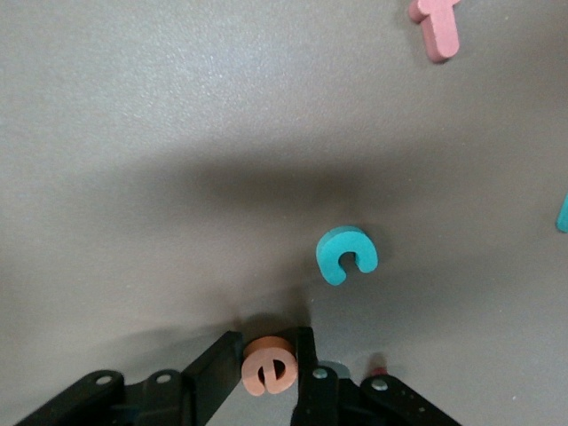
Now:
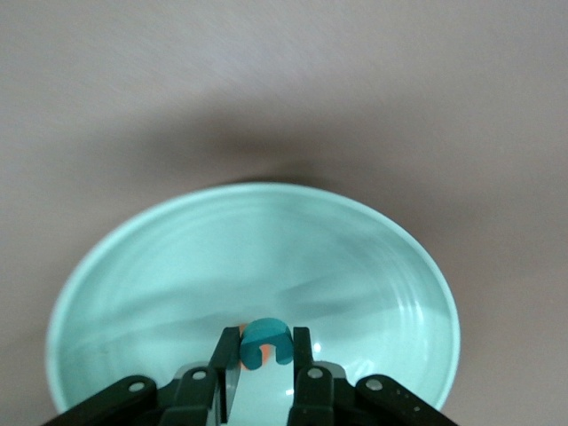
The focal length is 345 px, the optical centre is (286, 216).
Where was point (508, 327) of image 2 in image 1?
[66, 321]
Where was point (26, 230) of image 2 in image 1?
out of view
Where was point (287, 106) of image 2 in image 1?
out of view
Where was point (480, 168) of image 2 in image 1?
out of view
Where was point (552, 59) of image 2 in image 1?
out of view
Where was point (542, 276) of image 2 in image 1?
[88, 245]
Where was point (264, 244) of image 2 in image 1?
out of view
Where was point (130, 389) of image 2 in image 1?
on the gripper
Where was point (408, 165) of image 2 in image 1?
out of view
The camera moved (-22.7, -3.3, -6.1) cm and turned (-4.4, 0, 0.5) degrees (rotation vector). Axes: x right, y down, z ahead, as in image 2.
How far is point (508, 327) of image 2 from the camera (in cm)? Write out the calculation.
Match in image 1: (66, 321)
Lens distortion: small
Without the rotation = (66, 321) rotated by (4.4, 0, -0.5) degrees = (71, 295)
Shift in x = 71 − 508 = -437 px
Pixels from centre = 71 − 286 = -215 px
Depth = (focal length × move right − pixels from centre × move ahead) ÷ shift = (345 × (-22.7) − (-215) × (-6.1)) ÷ (-437) = (-7831.5 − 1311.5) ÷ (-437) = -9143 ÷ (-437) = 20.9 cm
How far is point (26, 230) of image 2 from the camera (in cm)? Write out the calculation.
Match in image 1: out of view, so can't triangulate
Estimated depth ≈ 15.9 cm
